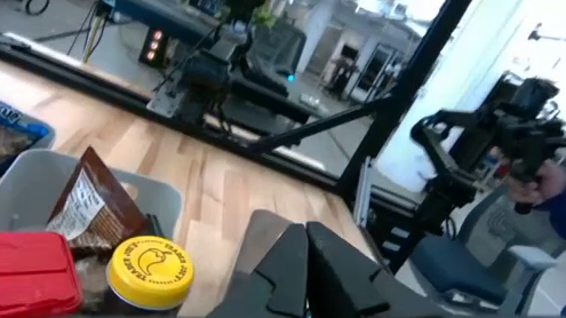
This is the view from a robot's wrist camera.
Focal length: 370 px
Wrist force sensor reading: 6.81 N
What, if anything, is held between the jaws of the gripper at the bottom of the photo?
The gripper doesn't appear to be holding anything.

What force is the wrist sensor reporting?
The wrist sensor is reporting a force of 6.81 N.

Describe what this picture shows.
A black gripper is over a light wooden tabletop beside a grey bin of packaged items, with a black metal frame, office chairs and a person's hand on a black device beyond it.

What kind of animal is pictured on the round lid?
Bird

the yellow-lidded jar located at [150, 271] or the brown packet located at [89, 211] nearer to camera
the yellow-lidded jar

